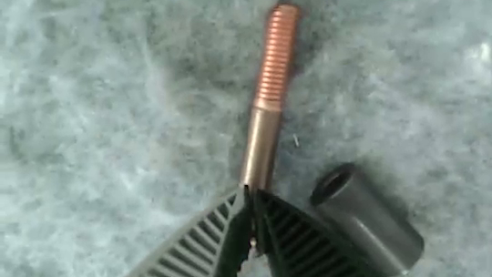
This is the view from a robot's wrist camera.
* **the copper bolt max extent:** 5.4 cm
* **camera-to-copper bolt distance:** 11.3 cm
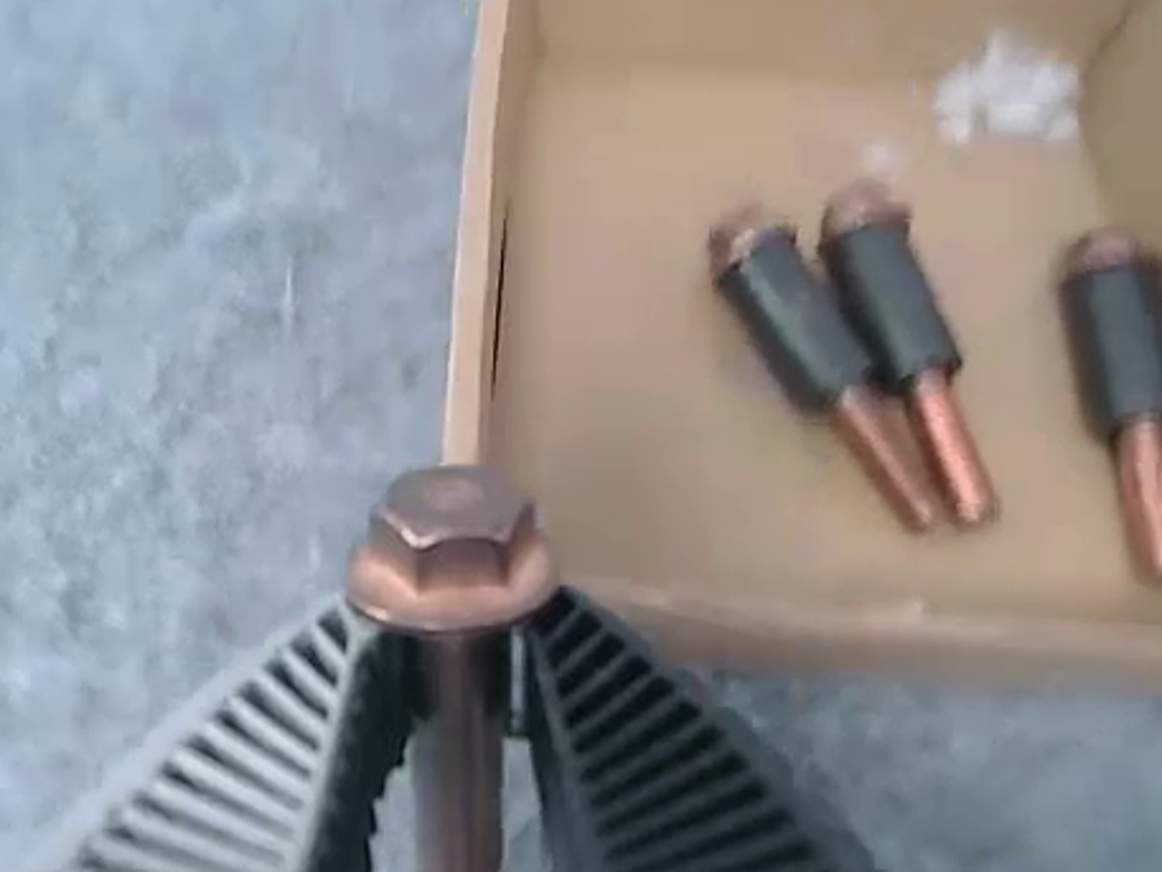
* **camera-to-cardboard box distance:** 28.1 cm
